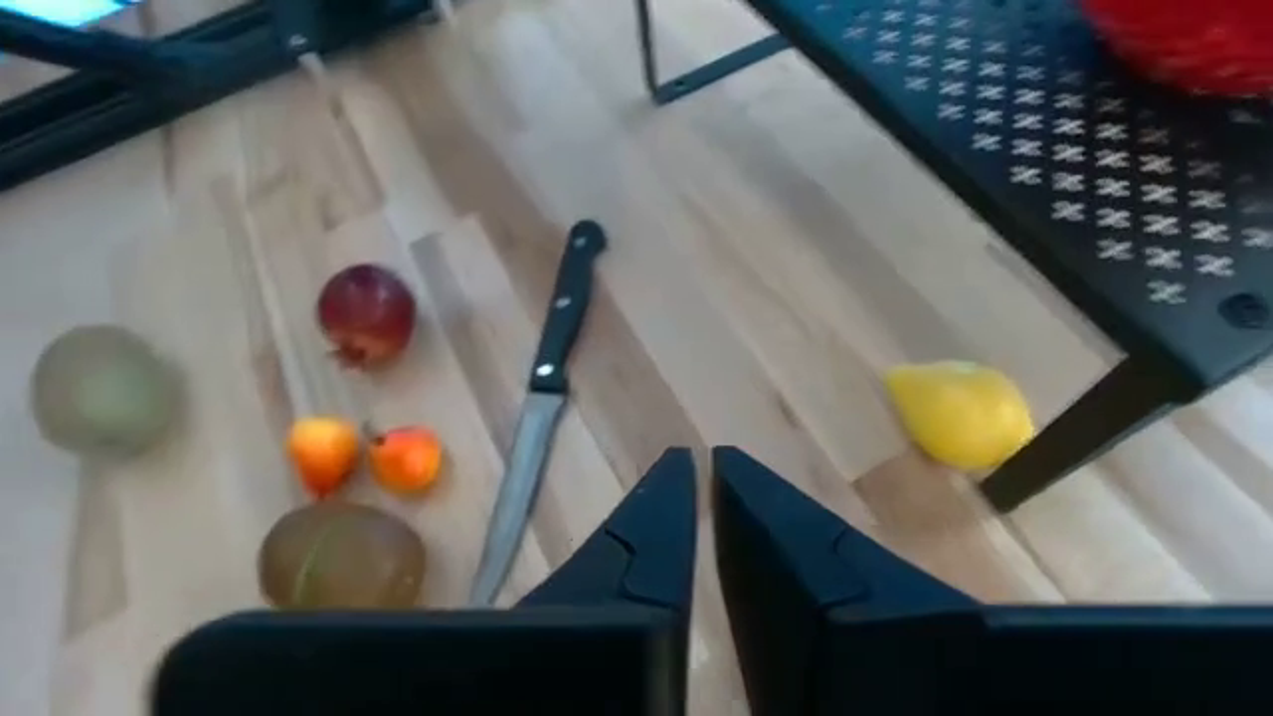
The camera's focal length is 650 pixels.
Input: Can you estimate how wide the rack lemon located at (961, 414) actually is (m)? Roughly is fine.
Output: 0.05 m.
